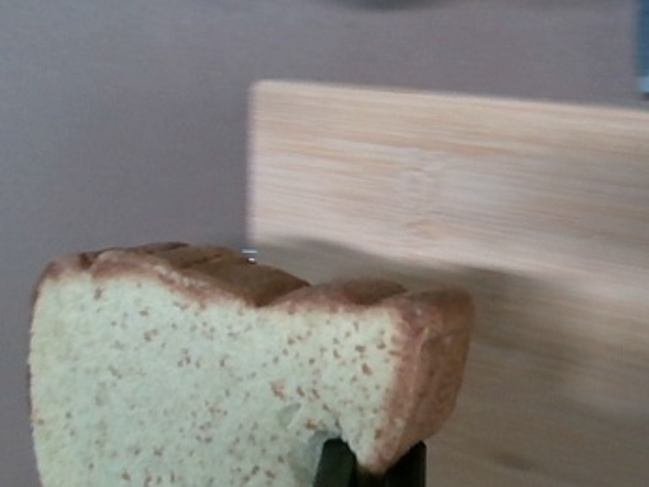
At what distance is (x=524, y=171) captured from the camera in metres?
0.198

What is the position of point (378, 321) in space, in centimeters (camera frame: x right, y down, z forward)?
(1.1, 1.5, 13.8)

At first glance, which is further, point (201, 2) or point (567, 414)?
point (201, 2)

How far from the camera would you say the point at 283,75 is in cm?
26.0

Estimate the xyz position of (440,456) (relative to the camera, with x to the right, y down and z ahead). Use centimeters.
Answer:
(3.7, 6.8, 23.1)

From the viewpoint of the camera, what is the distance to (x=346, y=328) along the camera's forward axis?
143mm

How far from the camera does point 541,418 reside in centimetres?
20.7

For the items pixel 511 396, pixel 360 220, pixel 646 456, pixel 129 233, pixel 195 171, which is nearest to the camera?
pixel 646 456

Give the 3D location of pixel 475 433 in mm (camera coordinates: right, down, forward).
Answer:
(47, 58, 221)

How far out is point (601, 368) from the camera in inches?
7.59

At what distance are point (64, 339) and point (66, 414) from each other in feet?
0.072

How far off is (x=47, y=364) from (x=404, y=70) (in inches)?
5.30

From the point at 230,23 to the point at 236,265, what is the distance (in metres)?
0.126

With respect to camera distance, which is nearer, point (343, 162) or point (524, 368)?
point (524, 368)

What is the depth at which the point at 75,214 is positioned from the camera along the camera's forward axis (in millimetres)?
347

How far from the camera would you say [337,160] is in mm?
237

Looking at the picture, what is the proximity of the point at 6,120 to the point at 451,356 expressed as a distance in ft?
0.976

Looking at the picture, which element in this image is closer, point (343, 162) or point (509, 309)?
point (509, 309)

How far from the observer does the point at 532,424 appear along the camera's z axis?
0.685 ft

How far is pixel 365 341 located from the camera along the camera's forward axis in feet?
0.461

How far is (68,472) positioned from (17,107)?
0.208 m

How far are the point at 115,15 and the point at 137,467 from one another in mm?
194

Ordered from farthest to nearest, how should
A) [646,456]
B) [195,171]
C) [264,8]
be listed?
[195,171] > [264,8] > [646,456]
